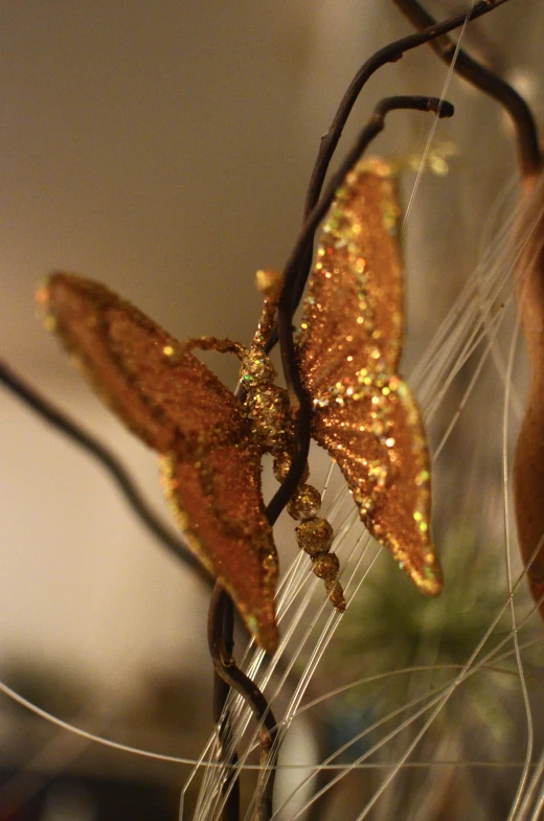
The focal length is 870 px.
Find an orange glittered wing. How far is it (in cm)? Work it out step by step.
Position in the image: (367, 369)
Edges: (348, 175), (421, 589)
Size in the image = √((421 − 348)² + (589 − 175)²) = 420 px
Actual size ≈ 7.9 cm
Depth = focal length × actual size ÷ size in the image = 870 × 7.9 ÷ 420 = 16.4 cm
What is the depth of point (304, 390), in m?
0.181
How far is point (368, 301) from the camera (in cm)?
15.9
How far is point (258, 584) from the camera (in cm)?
16.3
